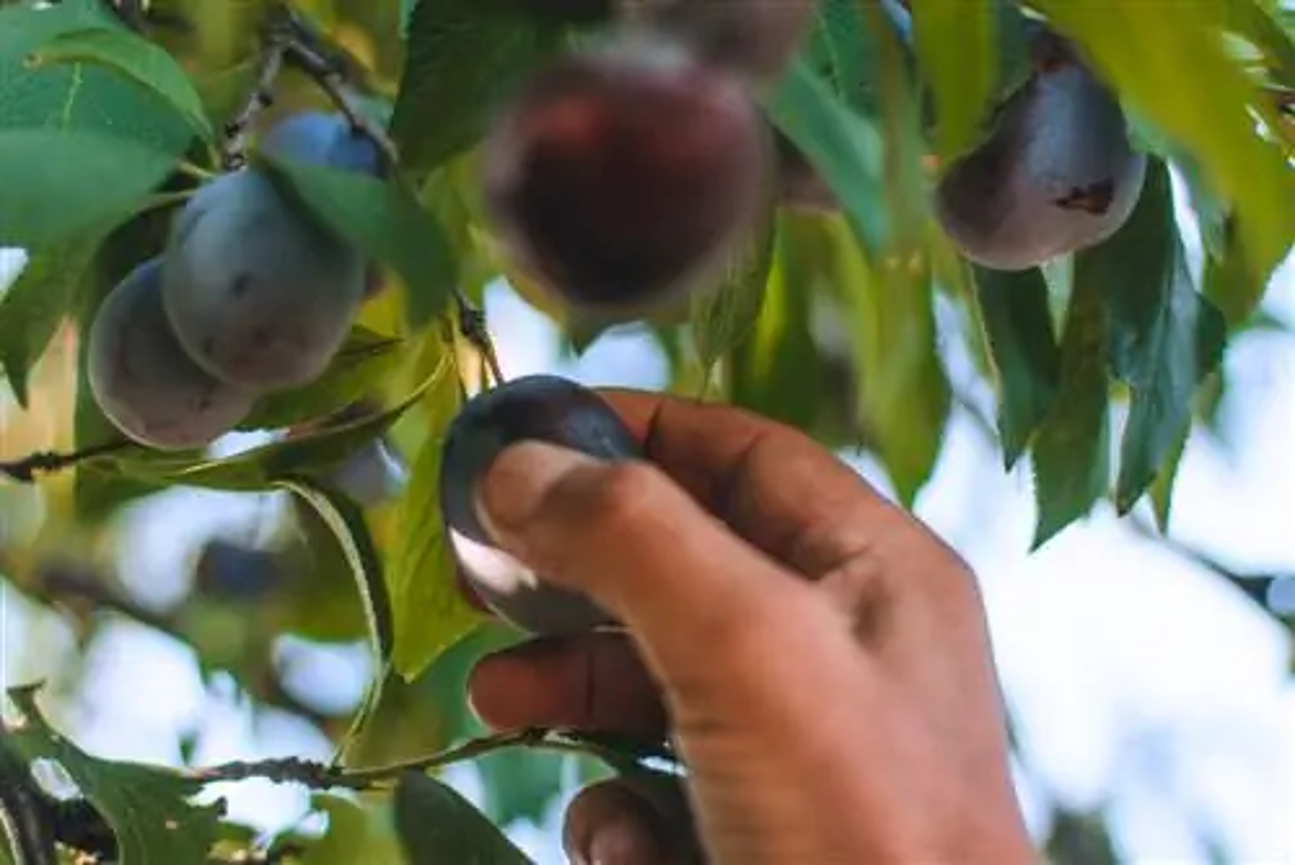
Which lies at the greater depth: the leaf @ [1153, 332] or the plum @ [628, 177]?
The leaf.
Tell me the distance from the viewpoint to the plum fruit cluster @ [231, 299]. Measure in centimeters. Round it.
68 centimeters.
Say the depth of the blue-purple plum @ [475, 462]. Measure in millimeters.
693 millimeters.
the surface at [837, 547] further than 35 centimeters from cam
Yes.
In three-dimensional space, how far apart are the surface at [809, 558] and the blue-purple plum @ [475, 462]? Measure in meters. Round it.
0.08 meters.
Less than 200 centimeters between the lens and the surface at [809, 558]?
Yes.
